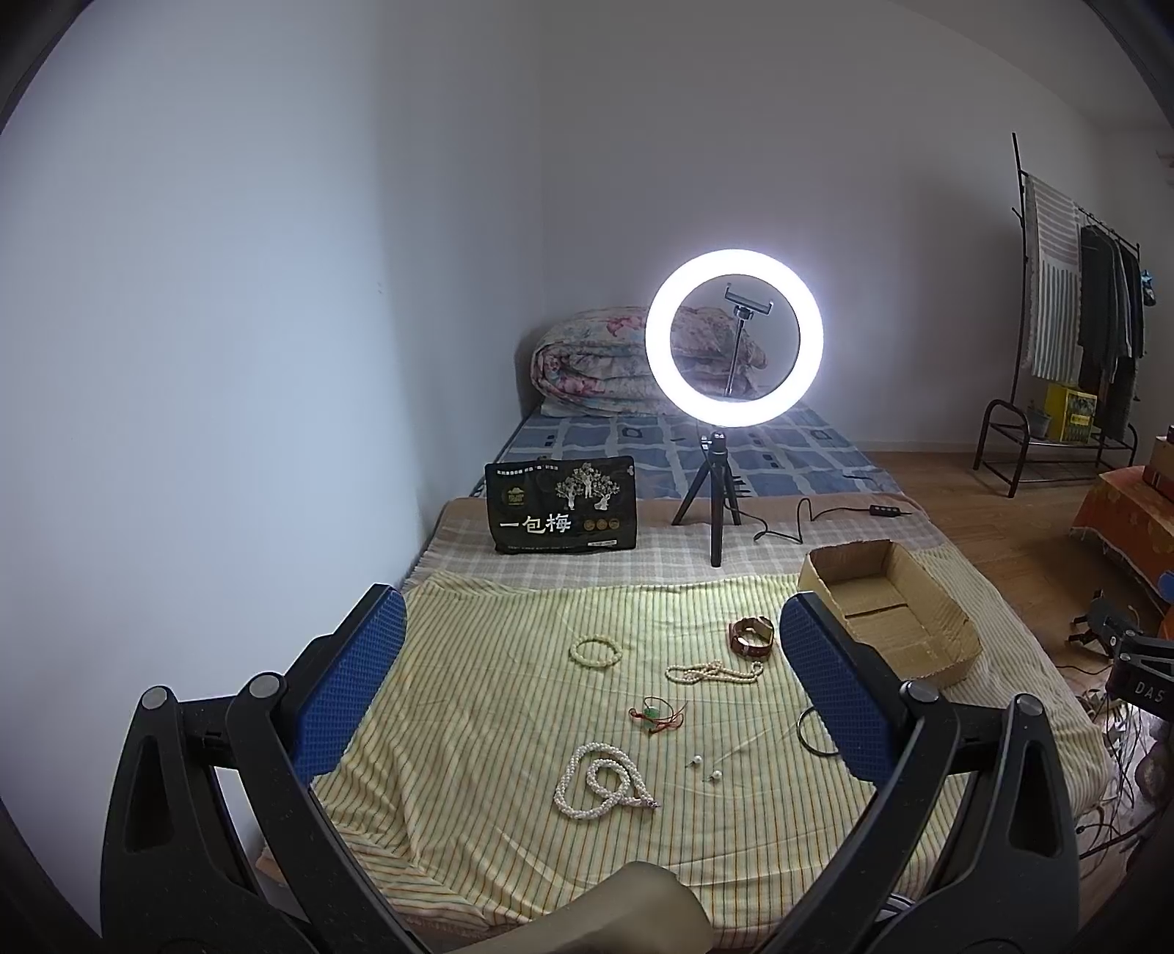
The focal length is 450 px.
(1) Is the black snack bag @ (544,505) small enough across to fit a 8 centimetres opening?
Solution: no
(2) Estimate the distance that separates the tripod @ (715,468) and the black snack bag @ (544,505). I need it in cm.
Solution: roughly 27.5 centimetres
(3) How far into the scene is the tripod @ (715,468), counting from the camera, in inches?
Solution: roughly 27.2 inches
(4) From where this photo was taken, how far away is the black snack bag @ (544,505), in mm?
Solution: roughly 708 millimetres
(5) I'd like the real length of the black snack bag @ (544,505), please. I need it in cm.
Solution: roughly 23.4 centimetres
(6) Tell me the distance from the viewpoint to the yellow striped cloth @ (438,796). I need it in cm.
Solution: roughly 32.7 centimetres
